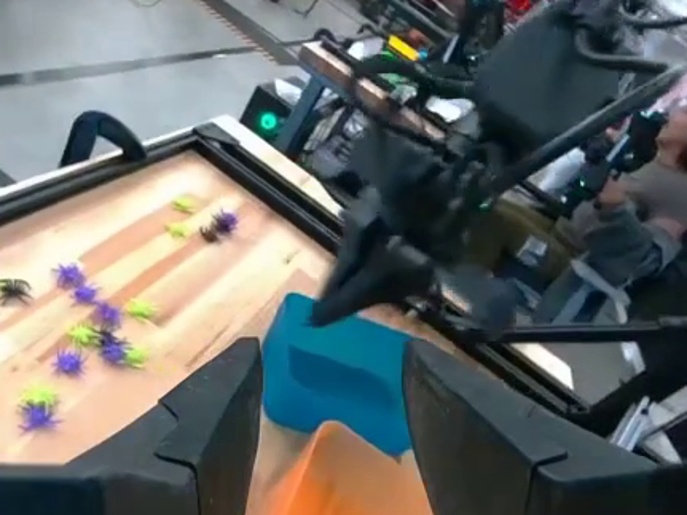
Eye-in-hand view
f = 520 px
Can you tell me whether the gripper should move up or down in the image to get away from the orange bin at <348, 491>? Up
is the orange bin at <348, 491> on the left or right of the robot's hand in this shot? Right
